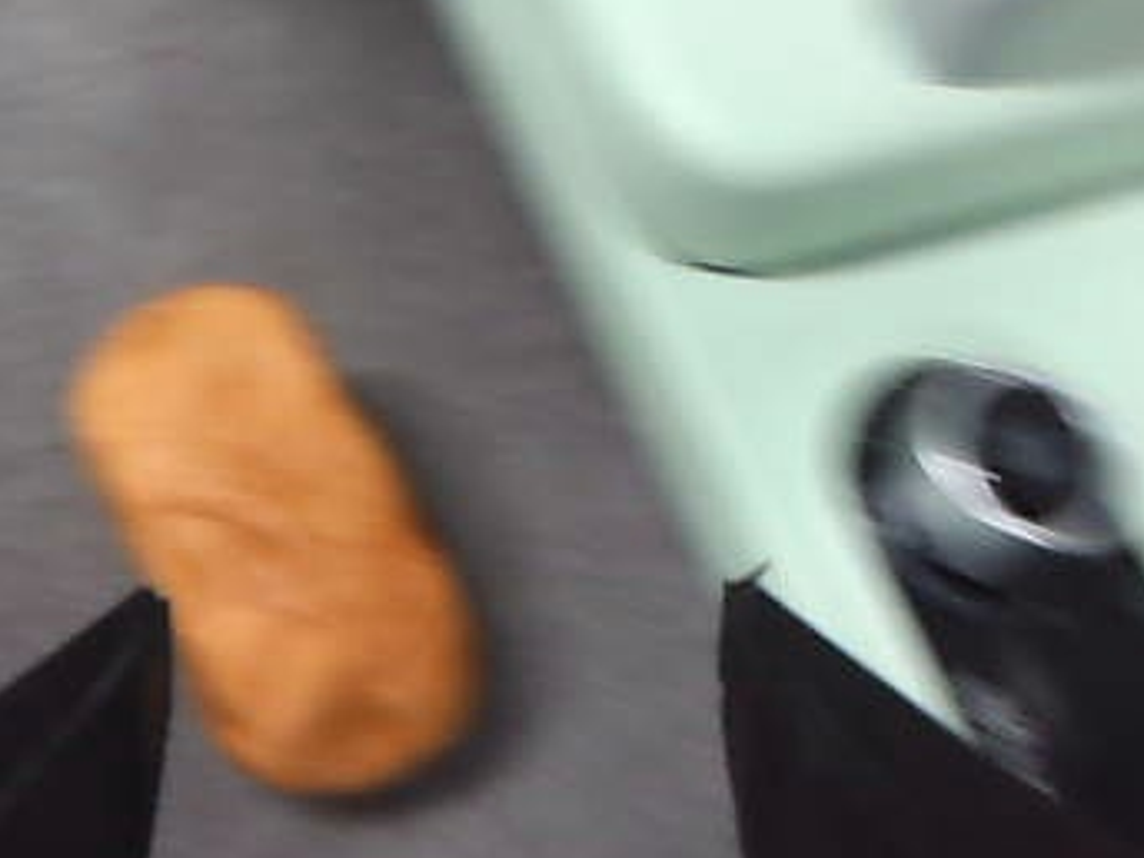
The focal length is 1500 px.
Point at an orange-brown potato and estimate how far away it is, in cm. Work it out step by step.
Position in the image: (324, 623)
Opposite edges: (164, 296), (395, 779)
Size in the image = √((395 − 164)² + (779 − 296)²) = 535 px
Actual size ≈ 9.8 cm
Depth = focal length × actual size / size in the image = 1500 × 9.8 / 535 = 27.5 cm
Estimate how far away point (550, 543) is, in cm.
31.0
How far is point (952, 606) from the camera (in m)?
0.254
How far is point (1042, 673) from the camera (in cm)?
25.1
